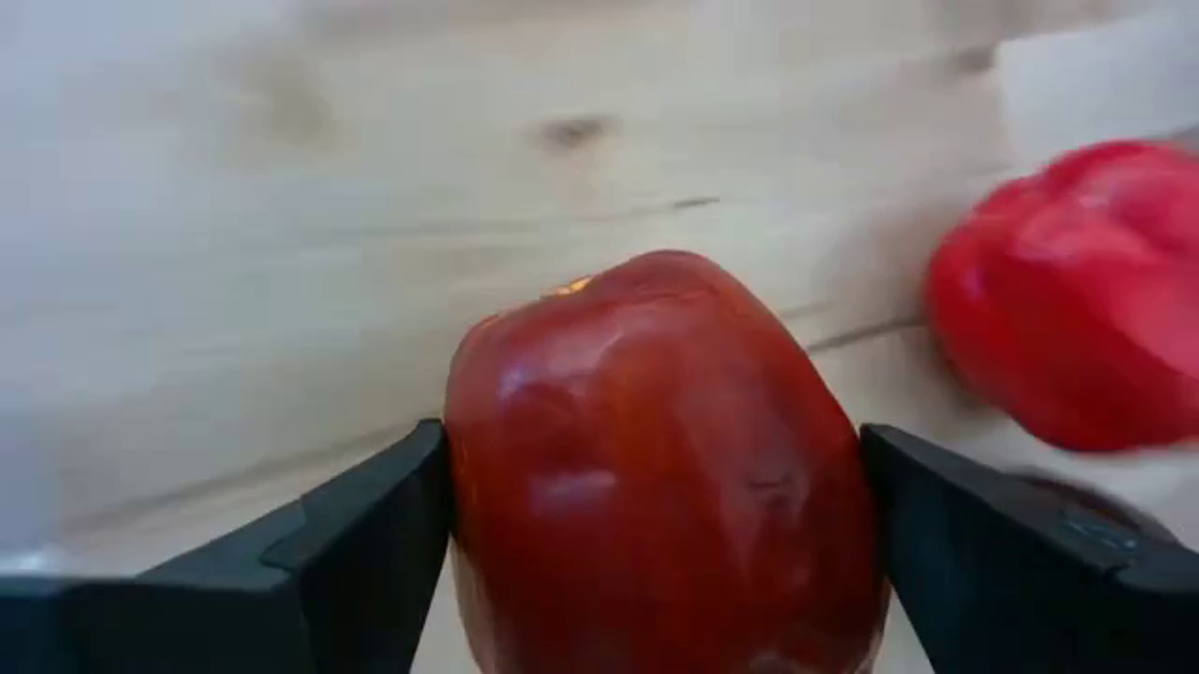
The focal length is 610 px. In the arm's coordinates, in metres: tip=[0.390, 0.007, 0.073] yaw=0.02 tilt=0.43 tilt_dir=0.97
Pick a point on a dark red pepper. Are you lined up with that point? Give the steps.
Dark red pepper: at (656, 470)
Spot straight below the gripper: (660, 449)
Offset right in the picture ≈ -0.009 m
Offset up in the picture ≈ 0.001 m
Picture right, in the arm's axes = (cos(yaw), sin(yaw)) = (cos(0.02), sin(0.02)) = (1.000, 0.020)
Picture up, in the arm's axes = (-sin(yaw), cos(yaw)) = (-0.020, 1.000)
Move = offset right * picture right + offset up * picture up = -0.009 * (1.000, 0.020) + 0.001 * (-0.020, 1.000) = (-0.009, 0.001) m
Target = tip + move = (0.390, 0.007) + (-0.009, 0.001) = (0.381, 0.008) m
Length of the move = sqrt((-0.009)^2 + 0.001^2) = 0.009 m
Lined up (within 0.02 m)? 0.009 < 0.02, so yes
